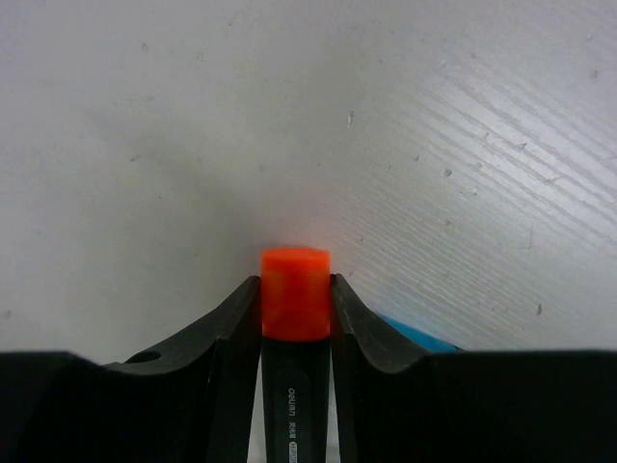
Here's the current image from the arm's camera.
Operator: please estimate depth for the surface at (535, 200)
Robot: 144 millimeters
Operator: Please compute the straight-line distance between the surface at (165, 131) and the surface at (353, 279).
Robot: 99 millimeters
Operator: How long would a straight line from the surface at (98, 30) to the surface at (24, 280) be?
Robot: 116 millimeters
